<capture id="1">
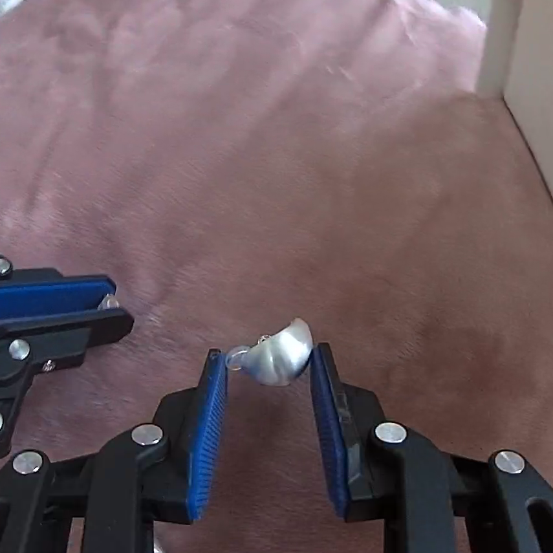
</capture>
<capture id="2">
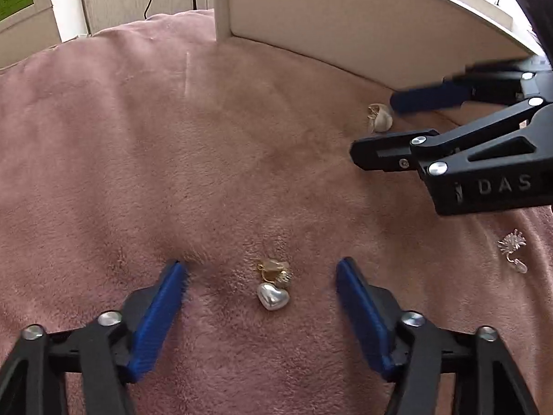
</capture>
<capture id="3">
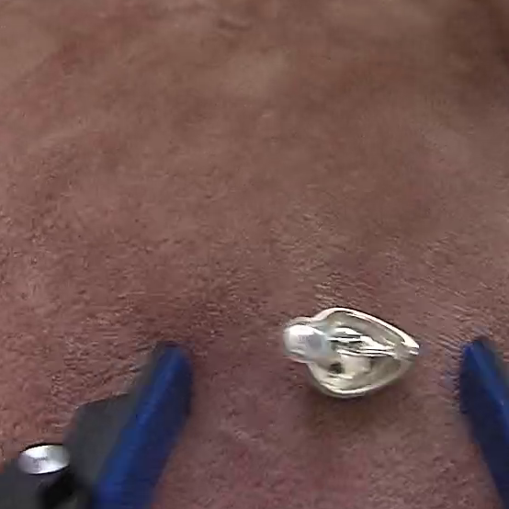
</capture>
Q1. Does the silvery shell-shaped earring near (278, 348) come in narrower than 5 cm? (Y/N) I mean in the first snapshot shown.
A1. Y

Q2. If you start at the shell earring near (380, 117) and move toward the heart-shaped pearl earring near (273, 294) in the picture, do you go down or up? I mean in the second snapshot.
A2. down

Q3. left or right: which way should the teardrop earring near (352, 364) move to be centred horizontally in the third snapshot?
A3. left

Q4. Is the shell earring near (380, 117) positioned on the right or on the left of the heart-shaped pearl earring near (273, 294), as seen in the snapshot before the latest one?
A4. right

